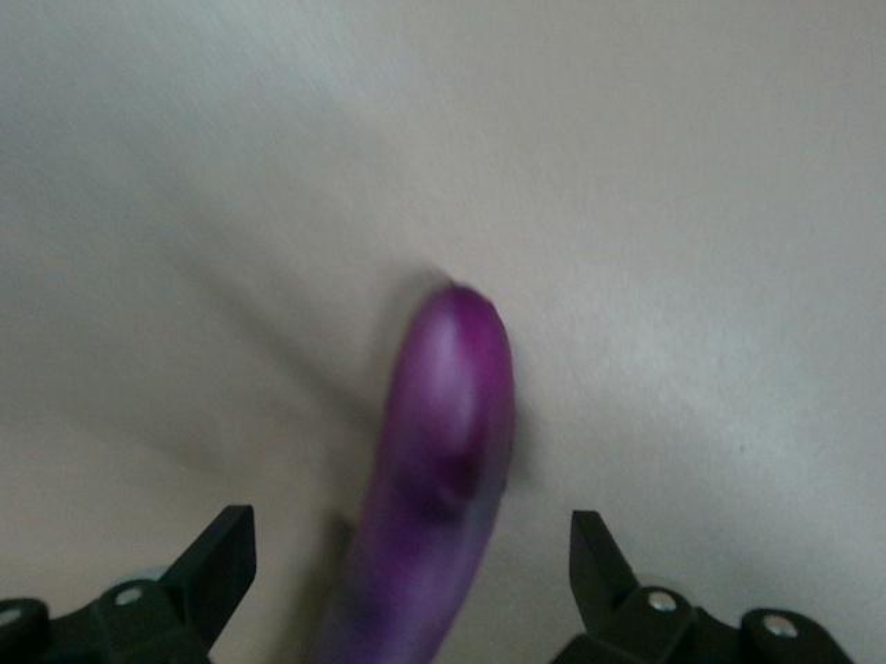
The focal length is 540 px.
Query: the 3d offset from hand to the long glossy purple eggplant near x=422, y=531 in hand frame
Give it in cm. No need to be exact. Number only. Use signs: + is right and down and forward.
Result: 0, -1, -2
